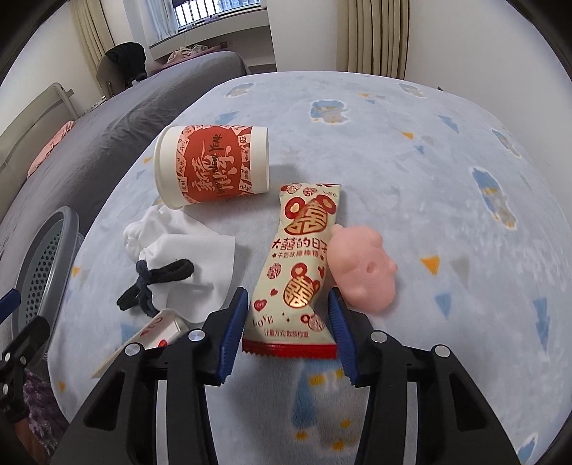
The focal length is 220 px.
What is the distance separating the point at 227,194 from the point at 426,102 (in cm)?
38.1

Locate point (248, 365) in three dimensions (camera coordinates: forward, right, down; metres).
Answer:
(0.111, -0.022, 0.069)

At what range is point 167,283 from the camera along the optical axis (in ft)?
0.386

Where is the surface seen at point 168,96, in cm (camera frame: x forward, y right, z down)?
(49.5, -37.2, -46.2)

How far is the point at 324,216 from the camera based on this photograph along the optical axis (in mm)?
133

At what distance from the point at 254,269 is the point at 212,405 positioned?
0.093 m

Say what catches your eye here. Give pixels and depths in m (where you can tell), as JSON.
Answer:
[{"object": "cream candy wrapper", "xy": [300, 250], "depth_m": 0.117}, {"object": "pink rubber toy", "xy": [361, 272], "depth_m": 0.104}, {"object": "crumpled white tissue", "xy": [193, 250], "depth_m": 0.135}, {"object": "pale blue blanket", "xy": [411, 172], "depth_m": 0.178}, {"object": "dark knotted cord", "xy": [144, 277]}]

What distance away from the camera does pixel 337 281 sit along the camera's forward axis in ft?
0.366

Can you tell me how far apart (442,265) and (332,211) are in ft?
0.294

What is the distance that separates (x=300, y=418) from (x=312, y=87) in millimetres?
435

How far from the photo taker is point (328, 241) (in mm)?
123

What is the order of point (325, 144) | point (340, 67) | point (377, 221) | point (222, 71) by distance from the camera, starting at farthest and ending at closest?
point (340, 67) > point (222, 71) > point (325, 144) > point (377, 221)

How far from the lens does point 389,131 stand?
218 mm

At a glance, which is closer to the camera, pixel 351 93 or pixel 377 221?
pixel 377 221

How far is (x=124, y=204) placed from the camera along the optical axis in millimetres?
202

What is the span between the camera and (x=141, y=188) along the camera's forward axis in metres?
0.212

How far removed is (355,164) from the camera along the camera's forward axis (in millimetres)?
189

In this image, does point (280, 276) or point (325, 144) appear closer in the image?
point (280, 276)
